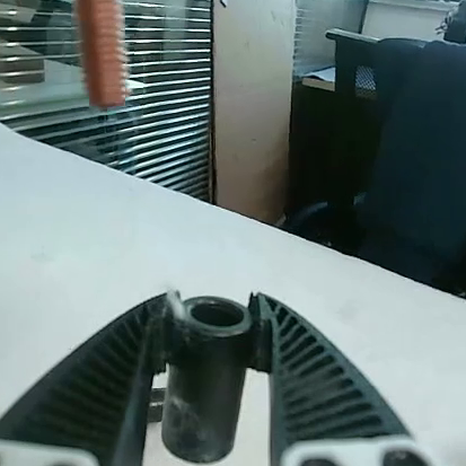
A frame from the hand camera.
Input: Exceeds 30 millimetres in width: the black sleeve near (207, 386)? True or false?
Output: false
